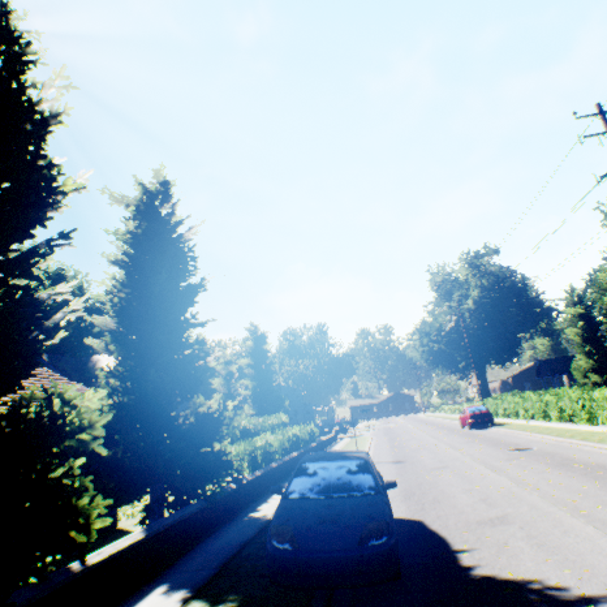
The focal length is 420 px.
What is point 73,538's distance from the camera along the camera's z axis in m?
6.09

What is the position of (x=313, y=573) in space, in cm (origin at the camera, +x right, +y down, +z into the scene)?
(13, 356, 588)

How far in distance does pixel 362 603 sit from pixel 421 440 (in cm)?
2447

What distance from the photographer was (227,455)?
12037mm

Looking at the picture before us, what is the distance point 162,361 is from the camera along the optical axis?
11.4 m

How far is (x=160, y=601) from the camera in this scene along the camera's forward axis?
266 inches

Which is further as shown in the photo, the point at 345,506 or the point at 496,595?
the point at 345,506

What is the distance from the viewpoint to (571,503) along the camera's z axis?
8.99m

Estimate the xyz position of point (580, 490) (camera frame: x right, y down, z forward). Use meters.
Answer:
(6.41, 4.28, 9.94)

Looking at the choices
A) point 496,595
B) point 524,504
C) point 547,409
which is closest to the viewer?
point 496,595

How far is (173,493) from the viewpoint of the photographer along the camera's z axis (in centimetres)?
1165

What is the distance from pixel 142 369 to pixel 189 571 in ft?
17.6

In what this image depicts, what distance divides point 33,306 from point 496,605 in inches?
287

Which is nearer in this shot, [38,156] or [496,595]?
[496,595]

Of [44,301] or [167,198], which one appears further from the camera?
[167,198]

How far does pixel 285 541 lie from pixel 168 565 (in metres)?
3.58

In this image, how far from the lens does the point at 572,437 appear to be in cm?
1872

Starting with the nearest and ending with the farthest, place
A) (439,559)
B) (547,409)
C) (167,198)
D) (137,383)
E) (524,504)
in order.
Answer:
(439,559) < (524,504) < (137,383) < (167,198) < (547,409)

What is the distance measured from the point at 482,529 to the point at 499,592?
2783 millimetres

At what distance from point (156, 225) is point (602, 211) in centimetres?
7153

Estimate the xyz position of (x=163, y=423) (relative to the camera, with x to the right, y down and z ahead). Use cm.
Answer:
(-382, 323, 1180)

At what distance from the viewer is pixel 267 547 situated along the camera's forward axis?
6.41 m

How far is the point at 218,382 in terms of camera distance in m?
74.5
